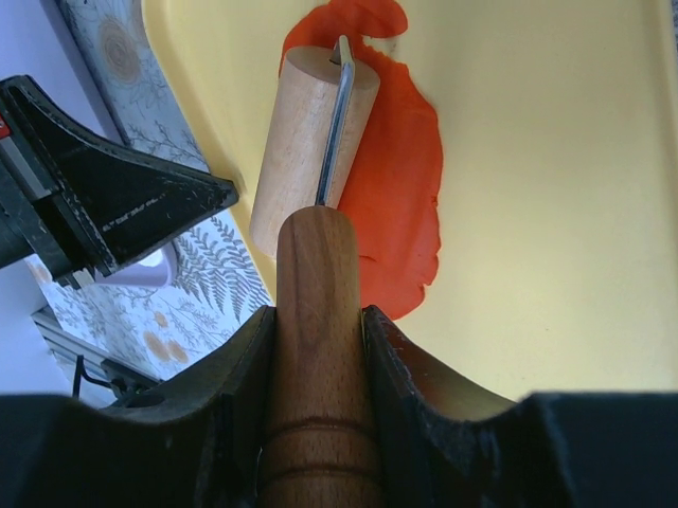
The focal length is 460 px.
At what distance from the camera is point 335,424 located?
10.1cm

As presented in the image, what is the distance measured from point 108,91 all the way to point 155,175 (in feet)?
0.396

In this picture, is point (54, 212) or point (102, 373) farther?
point (102, 373)

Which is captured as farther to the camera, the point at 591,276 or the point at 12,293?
the point at 12,293

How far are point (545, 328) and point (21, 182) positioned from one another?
245 mm

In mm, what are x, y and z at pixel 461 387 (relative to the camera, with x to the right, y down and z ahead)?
(22, 24, 82)

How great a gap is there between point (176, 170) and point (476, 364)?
192 mm

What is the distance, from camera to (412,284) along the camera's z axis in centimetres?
24.0

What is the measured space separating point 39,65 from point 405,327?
320mm

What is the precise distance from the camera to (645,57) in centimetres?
14.8

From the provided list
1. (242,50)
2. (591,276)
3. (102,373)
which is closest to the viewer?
(591,276)

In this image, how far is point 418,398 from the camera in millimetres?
75

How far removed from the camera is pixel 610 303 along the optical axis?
0.191 meters

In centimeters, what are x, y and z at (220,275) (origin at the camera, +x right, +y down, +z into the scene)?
(-9.0, 1.7, 34.4)

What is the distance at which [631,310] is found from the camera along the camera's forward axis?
0.615 ft

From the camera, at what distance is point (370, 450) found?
10.0cm

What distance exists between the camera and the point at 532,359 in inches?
8.84
